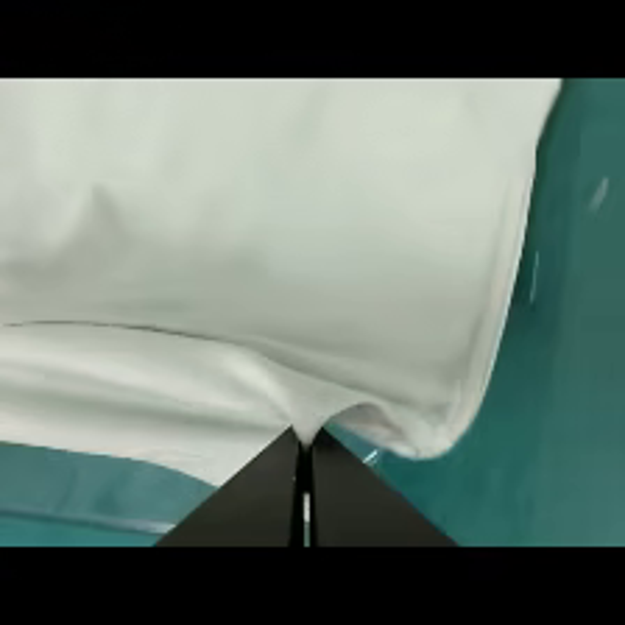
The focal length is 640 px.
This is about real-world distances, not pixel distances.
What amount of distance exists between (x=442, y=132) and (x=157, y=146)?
0.439 feet

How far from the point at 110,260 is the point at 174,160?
0.06 m

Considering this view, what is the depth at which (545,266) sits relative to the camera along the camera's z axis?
0.960 feet

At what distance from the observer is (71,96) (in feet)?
1.02

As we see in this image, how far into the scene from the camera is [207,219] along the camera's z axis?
0.30 metres

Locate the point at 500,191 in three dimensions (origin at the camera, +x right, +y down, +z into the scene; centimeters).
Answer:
(10.4, -7.1, 29.1)

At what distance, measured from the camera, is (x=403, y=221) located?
11.66 inches

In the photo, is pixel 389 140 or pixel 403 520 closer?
pixel 403 520

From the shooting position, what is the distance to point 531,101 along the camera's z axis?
0.28 metres

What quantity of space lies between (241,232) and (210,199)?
22 millimetres

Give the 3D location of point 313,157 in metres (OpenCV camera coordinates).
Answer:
(0.020, -0.089, 0.299)

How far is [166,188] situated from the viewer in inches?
12.07

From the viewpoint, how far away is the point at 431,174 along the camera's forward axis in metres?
0.29

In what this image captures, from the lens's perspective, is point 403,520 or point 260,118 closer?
point 403,520

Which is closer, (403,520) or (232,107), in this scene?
(403,520)

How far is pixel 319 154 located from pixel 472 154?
7.0 centimetres

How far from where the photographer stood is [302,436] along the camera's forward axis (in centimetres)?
15.9

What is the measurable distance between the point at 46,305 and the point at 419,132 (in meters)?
0.20

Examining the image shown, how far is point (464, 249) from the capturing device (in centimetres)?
29.5

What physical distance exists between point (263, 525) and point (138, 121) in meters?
0.25

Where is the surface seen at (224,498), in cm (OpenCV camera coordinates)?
(-0.9, 2.9, 12.1)
